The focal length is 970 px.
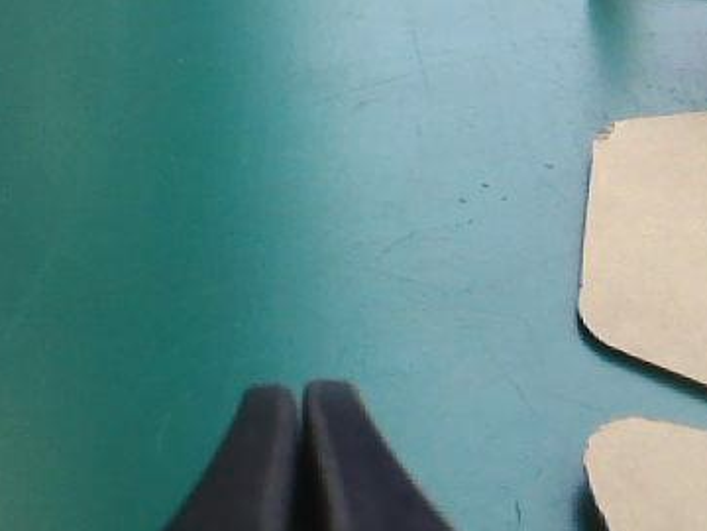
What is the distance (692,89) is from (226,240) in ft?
0.738

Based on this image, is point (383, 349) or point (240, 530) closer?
point (240, 530)

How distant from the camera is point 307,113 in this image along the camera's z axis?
0.449 meters

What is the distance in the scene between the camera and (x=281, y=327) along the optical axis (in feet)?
1.173

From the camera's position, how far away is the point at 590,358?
345mm

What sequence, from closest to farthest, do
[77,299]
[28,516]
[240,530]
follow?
1. [240,530]
2. [28,516]
3. [77,299]

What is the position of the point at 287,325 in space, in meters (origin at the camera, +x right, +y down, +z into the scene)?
(-0.024, 0.022, 0.358)

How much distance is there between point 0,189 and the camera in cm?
41.7

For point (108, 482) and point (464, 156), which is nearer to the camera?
point (108, 482)

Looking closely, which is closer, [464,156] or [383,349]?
[383,349]

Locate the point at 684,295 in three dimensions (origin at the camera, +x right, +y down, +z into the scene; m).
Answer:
(0.119, 0.010, 0.364)

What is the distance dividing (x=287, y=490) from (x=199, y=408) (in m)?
0.247

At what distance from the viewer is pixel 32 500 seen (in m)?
0.310

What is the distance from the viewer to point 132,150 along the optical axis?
433 millimetres

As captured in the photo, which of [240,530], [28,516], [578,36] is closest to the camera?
[240,530]

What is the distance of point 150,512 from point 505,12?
0.321 meters

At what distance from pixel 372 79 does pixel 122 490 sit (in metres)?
0.238

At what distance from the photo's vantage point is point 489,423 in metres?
0.327

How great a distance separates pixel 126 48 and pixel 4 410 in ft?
0.747

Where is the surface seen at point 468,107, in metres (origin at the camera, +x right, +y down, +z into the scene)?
(0.053, -0.073, 0.448)

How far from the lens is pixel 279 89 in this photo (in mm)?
463

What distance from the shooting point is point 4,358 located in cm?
35.1

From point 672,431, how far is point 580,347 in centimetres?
4.1
